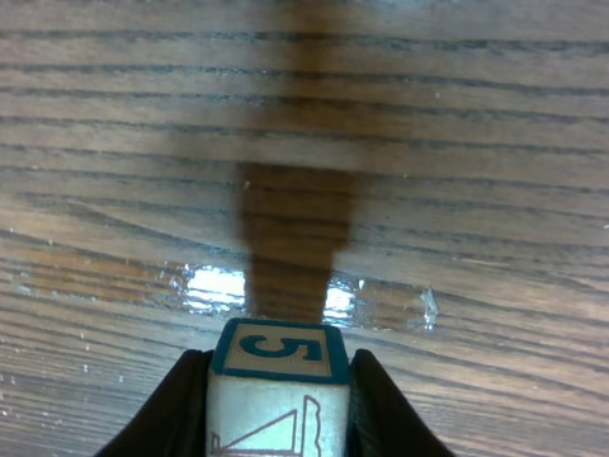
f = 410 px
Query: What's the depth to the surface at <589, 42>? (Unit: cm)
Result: Approx. 9.3 centimeters.
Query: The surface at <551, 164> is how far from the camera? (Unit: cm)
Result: Approx. 10.5 centimeters.
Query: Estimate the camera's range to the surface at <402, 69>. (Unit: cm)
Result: Approx. 9.5 centimeters.
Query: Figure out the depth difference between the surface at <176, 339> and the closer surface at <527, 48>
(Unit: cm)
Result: Approx. 3.8 centimeters.
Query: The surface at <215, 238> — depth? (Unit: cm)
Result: Approx. 11.5 centimeters.
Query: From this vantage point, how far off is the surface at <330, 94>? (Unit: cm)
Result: Approx. 9.8 centimeters.
